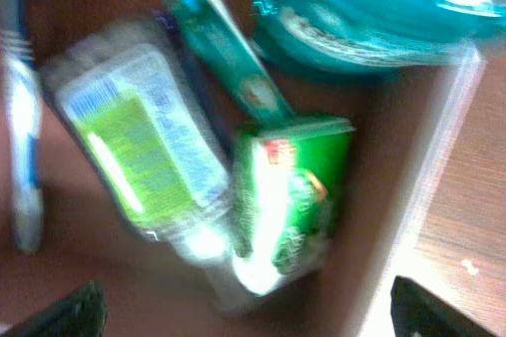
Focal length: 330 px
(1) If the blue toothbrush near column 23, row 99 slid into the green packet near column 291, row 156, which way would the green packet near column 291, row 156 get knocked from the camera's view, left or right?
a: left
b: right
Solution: b
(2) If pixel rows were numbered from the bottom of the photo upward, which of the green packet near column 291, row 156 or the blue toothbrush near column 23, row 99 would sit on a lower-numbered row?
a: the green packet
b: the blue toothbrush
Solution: a
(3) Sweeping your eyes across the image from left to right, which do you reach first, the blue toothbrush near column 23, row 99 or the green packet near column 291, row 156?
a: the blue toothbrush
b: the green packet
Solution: a
